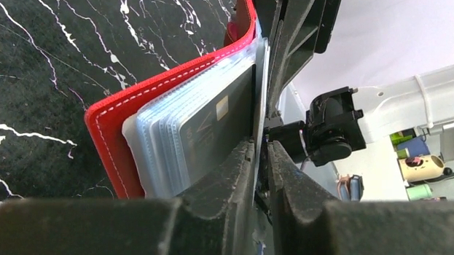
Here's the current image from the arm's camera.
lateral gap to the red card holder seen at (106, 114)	54 mm to the left
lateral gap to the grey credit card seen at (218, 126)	19 mm to the left
